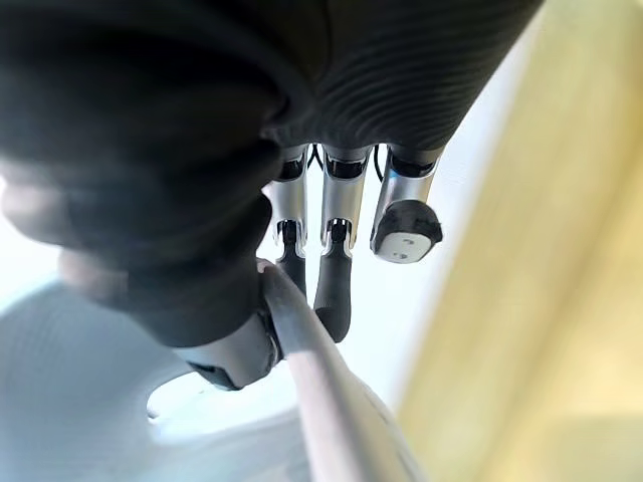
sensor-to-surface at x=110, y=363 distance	0.10 m
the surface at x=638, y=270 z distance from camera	0.14 m
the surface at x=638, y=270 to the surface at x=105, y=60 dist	0.21 m
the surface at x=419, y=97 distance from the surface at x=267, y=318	0.06 m
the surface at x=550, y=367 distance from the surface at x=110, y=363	0.22 m
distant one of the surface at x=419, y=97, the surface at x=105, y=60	The surface at x=419, y=97
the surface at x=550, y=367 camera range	0.18 m
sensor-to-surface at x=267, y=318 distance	0.08 m
